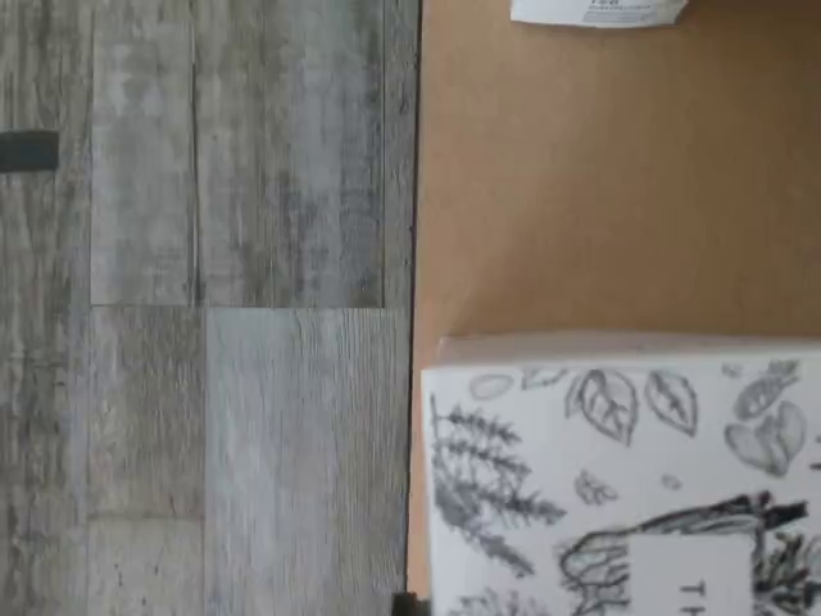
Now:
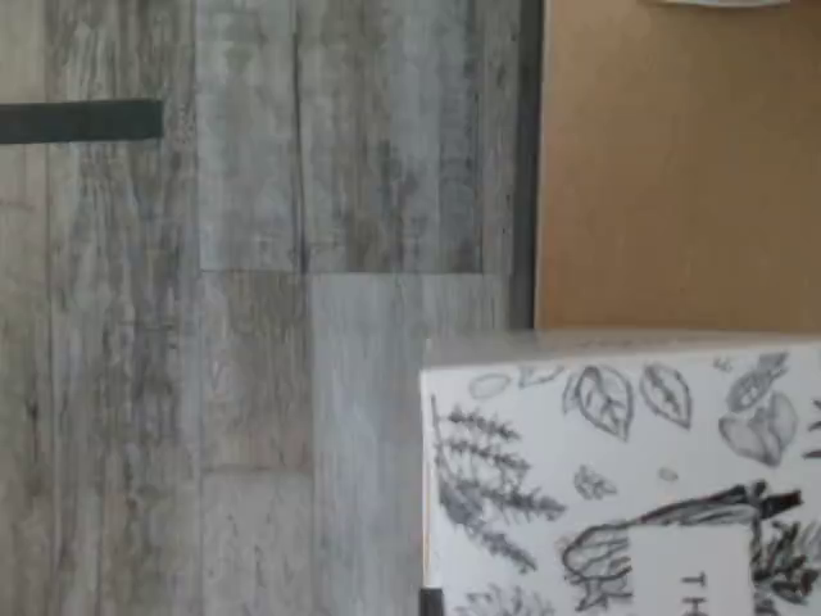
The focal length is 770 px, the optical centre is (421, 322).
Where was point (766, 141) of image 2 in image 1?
[649, 165]
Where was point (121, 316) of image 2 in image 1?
[10, 352]
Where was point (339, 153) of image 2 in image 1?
[237, 184]
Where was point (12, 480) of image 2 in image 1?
out of view
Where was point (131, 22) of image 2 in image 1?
[30, 55]
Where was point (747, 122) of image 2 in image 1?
[629, 145]
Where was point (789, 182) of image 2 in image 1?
[675, 208]
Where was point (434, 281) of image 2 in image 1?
[334, 316]
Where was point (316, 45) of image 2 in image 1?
[215, 75]
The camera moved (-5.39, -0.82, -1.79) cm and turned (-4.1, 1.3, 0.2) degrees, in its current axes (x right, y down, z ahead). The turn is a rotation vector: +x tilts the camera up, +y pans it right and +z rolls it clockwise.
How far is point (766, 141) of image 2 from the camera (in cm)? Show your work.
Match in image 1: (649, 165)
Lens distortion: small
Corrected for the turn = (649, 165) rotated by (4.1, -1.3, -0.2) degrees = (633, 107)
Parallax in x = 633 - 766 = -133 px
Pixels from centre = 633 - 421 = 212 px
Depth = (focal length × move right - pixels from centre × move ahead) / parallax = (770 × (-5.39) - 212 × (-1.79)) / (-133) = (-4150.3 - (-379.48)) / (-133) = -3770.82 / (-133) = 28.4 cm
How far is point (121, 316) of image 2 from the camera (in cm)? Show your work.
Match in image 1: (10, 352)
Lens distortion: small
Corrected for the turn = (10, 352) rotated by (4.1, -1.3, -0.2) degrees = (-13, 298)
Parallax in x = -13 - 121 = -134 px
Pixels from centre = -13 - 421 = -434 px
Depth = (focal length × move right - pixels from centre × move ahead) / parallax = (770 × (-5.39) - (-434) × (-1.79)) / (-134) = (-4150.3 - 776.86) / (-134) = -4927.16 / (-134) = 36.8 cm
